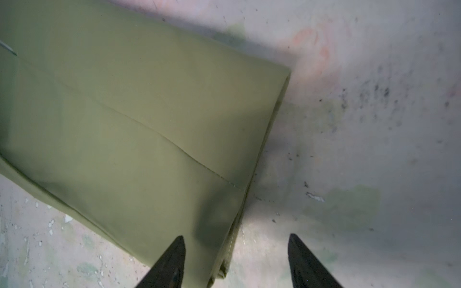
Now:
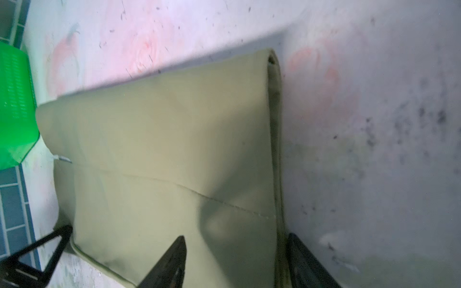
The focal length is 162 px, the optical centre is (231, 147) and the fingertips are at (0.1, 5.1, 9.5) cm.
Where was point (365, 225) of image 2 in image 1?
[332, 166]
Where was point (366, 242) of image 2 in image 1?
[331, 178]
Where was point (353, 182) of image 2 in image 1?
[328, 134]
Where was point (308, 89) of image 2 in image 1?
[306, 61]
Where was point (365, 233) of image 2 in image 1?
[331, 172]
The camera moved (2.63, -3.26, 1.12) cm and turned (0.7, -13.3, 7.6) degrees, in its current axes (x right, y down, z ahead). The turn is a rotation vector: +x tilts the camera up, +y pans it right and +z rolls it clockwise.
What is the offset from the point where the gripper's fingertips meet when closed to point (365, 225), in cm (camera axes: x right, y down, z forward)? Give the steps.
In image 1: (332, 166)
Lens distortion: small
Corrected for the turn = (332, 166) rotated by (-0.7, 13.3, -7.6) degrees = (397, 153)
Disparity in y = 153 - 225 = -72 px
Pixels from centre = 153 - 147 = 6 px
Depth = (focal length * move down - pixels from centre * move ahead) / disparity = (162 * (-3.26) - 6 * 1.12) / (-72) = (-528.12 - 6.72) / (-72) = -534.84 / (-72) = 7.4 cm
Right of the camera: about 6.1 cm
Down from the camera: about 3.3 cm
From the fingertips = (right, down, depth) - fingertips = (6.1, 3.3, 7.4) - (0.1, 5.1, 9.5) = (6.0, -1.8, -2.1) cm
If I closed now, would that point be between the fingertips? no
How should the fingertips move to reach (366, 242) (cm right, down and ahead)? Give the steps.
In image 1: (331, 178)
Lens distortion: small
Corrected for the turn = (331, 178) rotated by (-0.7, 13.3, -7.6) degrees = (398, 168)
Disparity in y = 168 - 242 = -74 px
Pixels from centre = 168 - 147 = 21 px
Depth = (focal length * move down - pixels from centre * move ahead) / disparity = (162 * (-3.26) - 21 * 1.12) / (-74) = (-528.12 - 23.52) / (-74) = -551.64 / (-74) = 7.5 cm
Right of the camera: about 6.2 cm
Down from the camera: about 4.1 cm
From the fingertips = (right, down, depth) - fingertips = (6.2, 4.1, 7.5) - (0.1, 5.1, 9.5) = (6.1, -1.0, -2.0) cm
If I closed now, would that point be between the fingertips? no
